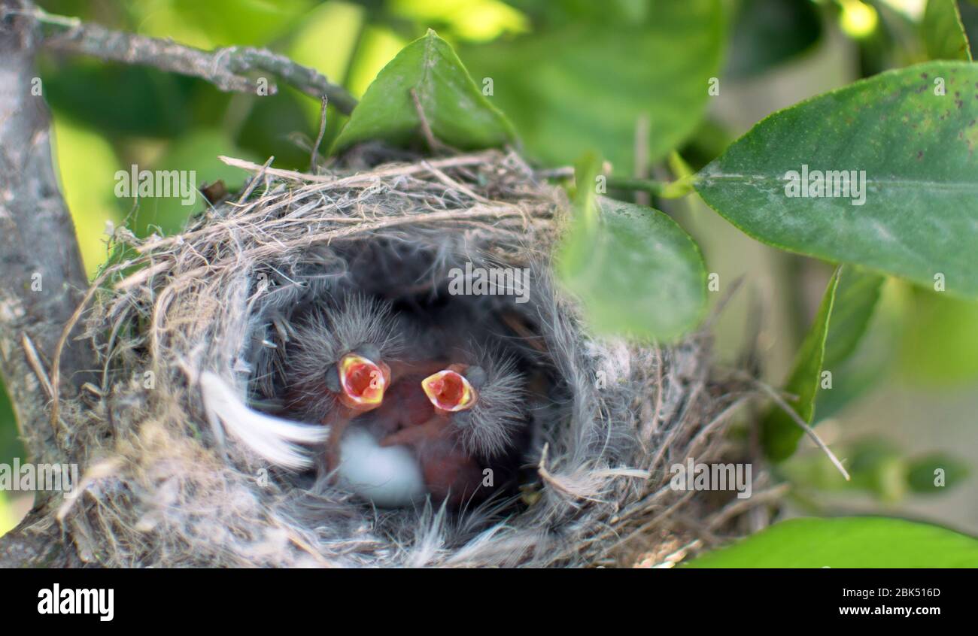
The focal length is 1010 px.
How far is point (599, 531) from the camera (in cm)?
20.5
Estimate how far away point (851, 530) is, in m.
0.184
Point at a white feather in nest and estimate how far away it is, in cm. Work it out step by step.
Position in the image: (258, 426)
Opposite edges: (201, 391), (312, 461)
Apparent size = √((312 - 201)² + (461 - 391)²) = 131 px
True size ≈ 2.6 cm
Depth = focal length × true size / apparent size = 1010 × 2.6 / 131 = 20.0 cm
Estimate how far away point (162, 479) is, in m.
0.187
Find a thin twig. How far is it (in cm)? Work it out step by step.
Position in the image: (188, 59)
Opposite edges: (26, 15), (355, 100)
Apparent size = √((355 - 26)² + (100 - 15)²) = 340 px
True size ≈ 6.7 cm
Depth = focal length × true size / apparent size = 1010 × 6.7 / 340 = 19.9 cm
